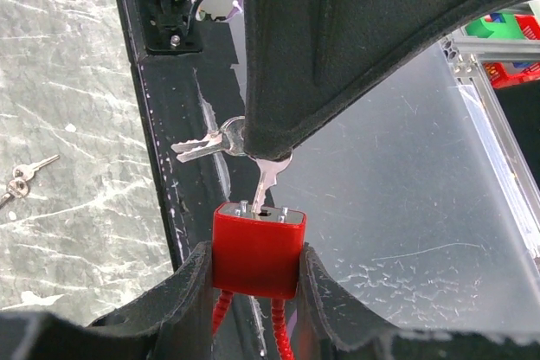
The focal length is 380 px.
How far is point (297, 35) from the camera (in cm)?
10.1
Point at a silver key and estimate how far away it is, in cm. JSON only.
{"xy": [231, 134], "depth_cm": 14.1}
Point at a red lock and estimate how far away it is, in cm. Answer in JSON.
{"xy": [256, 238], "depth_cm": 13.1}
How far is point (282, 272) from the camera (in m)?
0.134
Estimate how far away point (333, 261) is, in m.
0.444
